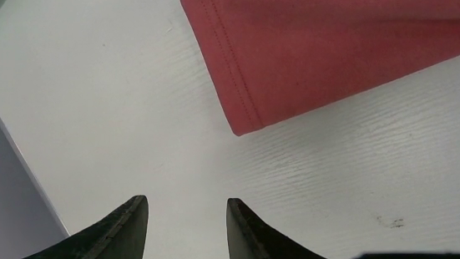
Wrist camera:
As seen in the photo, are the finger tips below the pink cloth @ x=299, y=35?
Yes.
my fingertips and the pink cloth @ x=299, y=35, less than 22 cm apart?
Yes.
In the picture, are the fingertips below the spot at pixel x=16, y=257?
No.
